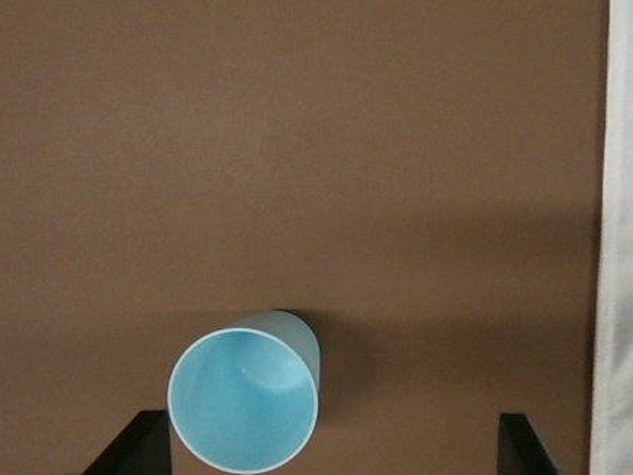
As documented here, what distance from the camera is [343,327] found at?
1.176ft

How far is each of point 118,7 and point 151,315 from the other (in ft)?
0.638

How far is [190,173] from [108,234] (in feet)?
0.221

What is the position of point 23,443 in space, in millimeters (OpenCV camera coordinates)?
(-194, 138, 394)

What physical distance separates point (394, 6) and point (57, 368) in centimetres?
31.7

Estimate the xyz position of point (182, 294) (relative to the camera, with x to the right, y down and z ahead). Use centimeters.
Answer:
(-8.5, 3.6, 37.1)

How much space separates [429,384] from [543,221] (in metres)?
0.125

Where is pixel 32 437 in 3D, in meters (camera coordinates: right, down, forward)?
(-0.188, 0.134, 0.392)

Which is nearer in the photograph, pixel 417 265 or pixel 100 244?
pixel 417 265

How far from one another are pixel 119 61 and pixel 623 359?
367 mm

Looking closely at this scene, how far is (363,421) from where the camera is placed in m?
0.362

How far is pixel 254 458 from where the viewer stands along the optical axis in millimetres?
297

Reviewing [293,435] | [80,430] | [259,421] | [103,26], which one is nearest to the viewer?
[293,435]

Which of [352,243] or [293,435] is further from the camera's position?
[352,243]

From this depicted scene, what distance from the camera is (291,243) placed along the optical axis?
0.358 metres

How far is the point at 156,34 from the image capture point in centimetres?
35.7

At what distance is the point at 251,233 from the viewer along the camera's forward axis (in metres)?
0.361

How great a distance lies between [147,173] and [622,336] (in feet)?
1.035

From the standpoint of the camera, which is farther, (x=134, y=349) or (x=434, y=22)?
(x=134, y=349)

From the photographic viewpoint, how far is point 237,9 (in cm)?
34.9

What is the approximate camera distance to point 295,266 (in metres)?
0.359

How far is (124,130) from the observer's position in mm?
366

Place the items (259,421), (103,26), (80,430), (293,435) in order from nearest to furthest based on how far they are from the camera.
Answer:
(293,435)
(259,421)
(103,26)
(80,430)
